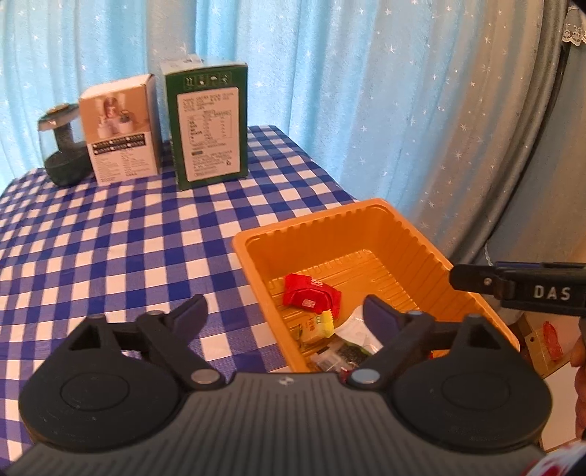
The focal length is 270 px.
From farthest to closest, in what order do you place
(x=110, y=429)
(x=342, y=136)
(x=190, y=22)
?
(x=342, y=136)
(x=190, y=22)
(x=110, y=429)

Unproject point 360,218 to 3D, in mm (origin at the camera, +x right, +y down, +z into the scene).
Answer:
(97, -18, 346)

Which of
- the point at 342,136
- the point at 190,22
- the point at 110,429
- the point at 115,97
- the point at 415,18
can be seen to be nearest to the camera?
the point at 110,429

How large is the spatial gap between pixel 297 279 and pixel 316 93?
0.623 m

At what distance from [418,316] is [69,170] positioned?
61.2 centimetres

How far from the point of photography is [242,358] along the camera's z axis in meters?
0.251

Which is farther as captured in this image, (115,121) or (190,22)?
(190,22)

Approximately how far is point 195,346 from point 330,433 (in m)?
0.248

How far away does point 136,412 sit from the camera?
4.2 centimetres

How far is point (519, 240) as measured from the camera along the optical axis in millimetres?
794

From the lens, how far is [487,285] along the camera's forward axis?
0.155 meters

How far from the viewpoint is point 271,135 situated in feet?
2.135

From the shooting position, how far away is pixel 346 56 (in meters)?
0.619

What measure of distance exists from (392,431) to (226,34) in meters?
0.785

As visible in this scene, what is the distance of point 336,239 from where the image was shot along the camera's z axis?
34.3 centimetres

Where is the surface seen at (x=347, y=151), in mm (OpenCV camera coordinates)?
(198, -256, 832)

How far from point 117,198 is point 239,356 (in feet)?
1.172

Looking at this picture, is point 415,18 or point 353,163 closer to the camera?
point 415,18

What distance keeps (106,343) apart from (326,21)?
0.806m

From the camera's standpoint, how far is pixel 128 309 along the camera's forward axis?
0.895 ft

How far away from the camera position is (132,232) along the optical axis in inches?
14.27

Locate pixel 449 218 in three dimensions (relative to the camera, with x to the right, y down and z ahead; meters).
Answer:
(0.713, -0.056, 1.040)

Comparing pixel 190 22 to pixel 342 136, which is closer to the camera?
pixel 190 22
